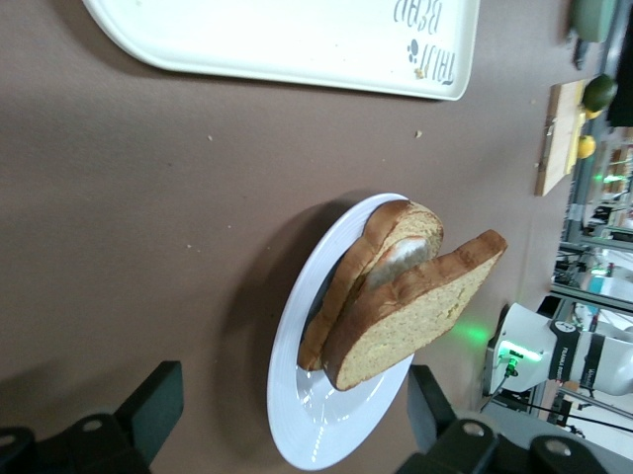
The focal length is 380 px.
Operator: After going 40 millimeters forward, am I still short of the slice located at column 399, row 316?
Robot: yep
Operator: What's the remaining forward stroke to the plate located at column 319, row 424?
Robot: 12 centimeters
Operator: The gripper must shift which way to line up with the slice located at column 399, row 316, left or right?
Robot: right
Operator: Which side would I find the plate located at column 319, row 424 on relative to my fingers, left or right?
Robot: right
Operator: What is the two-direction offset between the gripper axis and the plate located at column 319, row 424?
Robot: 1 centimeter to the right, 9 centimeters down
